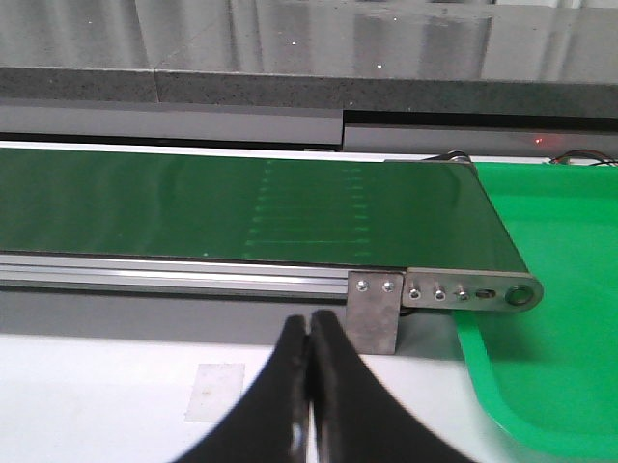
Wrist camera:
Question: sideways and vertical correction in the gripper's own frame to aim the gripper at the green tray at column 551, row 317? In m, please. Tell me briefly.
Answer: Shift 0.175 m to the right and 0.119 m down.

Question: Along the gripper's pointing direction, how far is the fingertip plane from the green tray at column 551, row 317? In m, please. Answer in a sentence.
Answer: The remaining forward travel before the fingers are even with the green tray at column 551, row 317 is 0.207 m.

